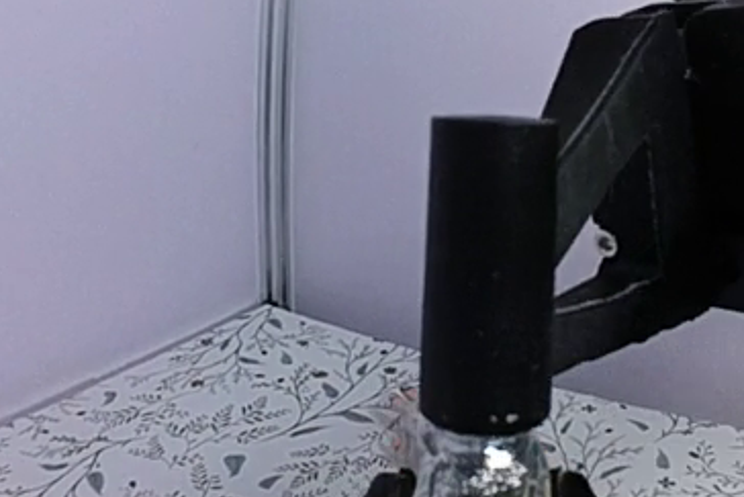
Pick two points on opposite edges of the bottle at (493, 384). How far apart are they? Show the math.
Physical size ≈ 1.5 cm
Endpoints: (419, 383), (550, 386)
Size in pixels = √((550 − 419)² + (386 − 383)²) = 131 px
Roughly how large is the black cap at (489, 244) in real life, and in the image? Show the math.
Physical size ≈ 3.4 cm
Endpoints: (483, 434), (494, 120)
Size in pixels = √((494 − 483)² + (434 − 120)²) = 314 px
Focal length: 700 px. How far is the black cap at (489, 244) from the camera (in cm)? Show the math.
Distance from the camera = focal length × physical size ÷ size in pixels = 700 × 3.4 ÷ 314 = 7.6 cm
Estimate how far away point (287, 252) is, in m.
0.88
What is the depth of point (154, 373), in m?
0.63
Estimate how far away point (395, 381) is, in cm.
67.8
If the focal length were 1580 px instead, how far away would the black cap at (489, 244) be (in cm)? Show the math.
Distance from the camera = focal length × physical size ÷ size in pixels = 1580 × 3.4 ÷ 314 = 17.1 cm
